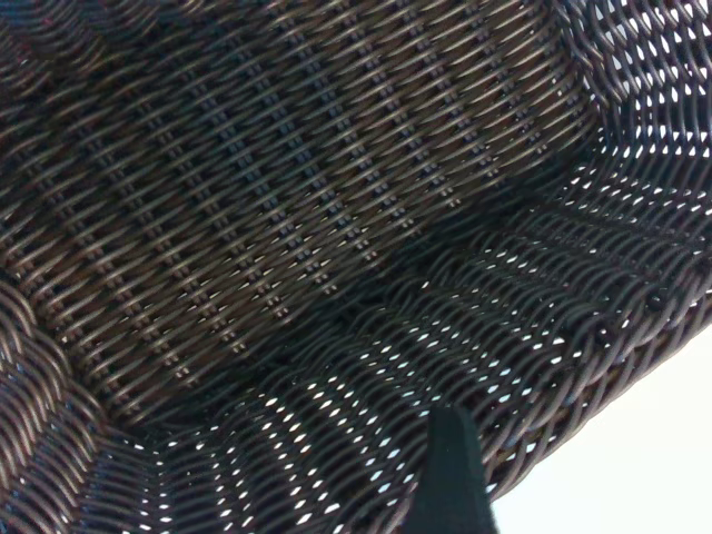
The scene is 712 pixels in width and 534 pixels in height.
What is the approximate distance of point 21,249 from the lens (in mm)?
250

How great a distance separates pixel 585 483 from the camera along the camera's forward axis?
0.310 metres

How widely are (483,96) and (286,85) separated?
0.095 meters

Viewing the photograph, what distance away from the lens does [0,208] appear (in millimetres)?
248

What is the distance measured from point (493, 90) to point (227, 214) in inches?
5.57

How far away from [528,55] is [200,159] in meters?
0.165

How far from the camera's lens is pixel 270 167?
27.1 cm

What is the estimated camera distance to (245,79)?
0.263 meters

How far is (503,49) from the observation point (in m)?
0.278

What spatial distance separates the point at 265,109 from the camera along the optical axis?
26.7 cm

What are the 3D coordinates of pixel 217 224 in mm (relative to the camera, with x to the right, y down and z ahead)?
(-68, -13, 268)

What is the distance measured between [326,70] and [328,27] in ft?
0.062

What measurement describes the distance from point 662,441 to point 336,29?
0.909 feet

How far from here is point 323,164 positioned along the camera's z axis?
0.906ft

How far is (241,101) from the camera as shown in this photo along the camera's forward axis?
26.4 centimetres

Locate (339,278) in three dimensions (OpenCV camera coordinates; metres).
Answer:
(-0.012, 0.013, 0.285)

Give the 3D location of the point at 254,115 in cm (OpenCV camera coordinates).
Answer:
(-5.0, -6.3, 26.6)

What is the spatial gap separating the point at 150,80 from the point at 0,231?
0.091 m
